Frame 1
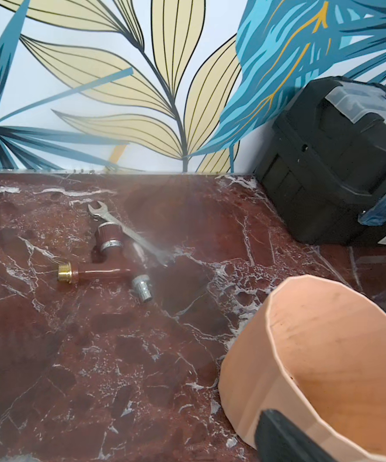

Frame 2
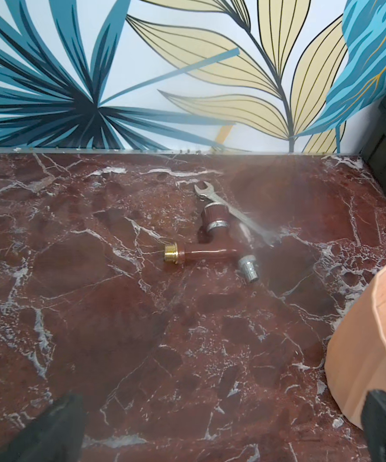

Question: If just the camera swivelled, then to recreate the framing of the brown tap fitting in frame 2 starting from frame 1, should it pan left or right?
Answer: Left.

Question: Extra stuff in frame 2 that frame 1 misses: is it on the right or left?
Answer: Left.

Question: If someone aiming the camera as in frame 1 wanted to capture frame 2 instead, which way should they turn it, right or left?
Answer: Left.

